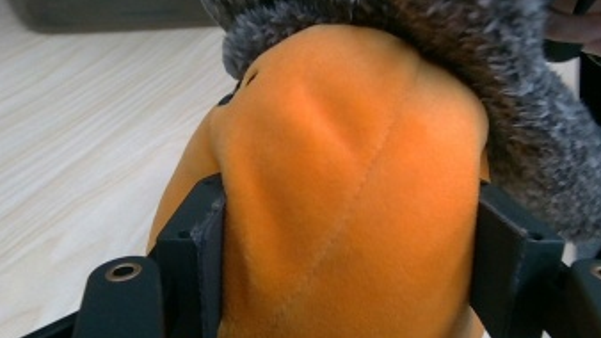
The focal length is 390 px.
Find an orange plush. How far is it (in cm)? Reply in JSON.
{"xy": [344, 141], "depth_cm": 7.7}
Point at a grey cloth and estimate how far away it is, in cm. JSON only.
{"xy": [461, 6], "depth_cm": 8.9}
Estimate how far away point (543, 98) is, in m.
0.10
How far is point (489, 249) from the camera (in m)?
0.08
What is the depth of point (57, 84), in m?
0.27
